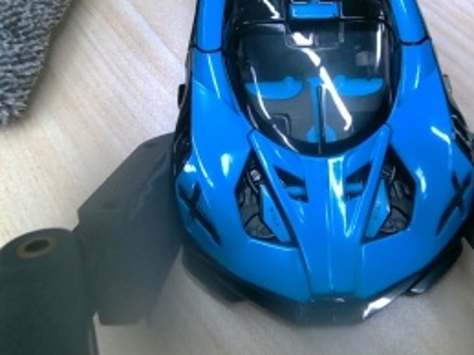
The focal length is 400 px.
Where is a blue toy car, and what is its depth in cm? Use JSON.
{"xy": [321, 149], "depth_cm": 7.8}
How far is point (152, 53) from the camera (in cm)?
13.4
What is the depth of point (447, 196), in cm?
7.5
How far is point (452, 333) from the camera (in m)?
0.09
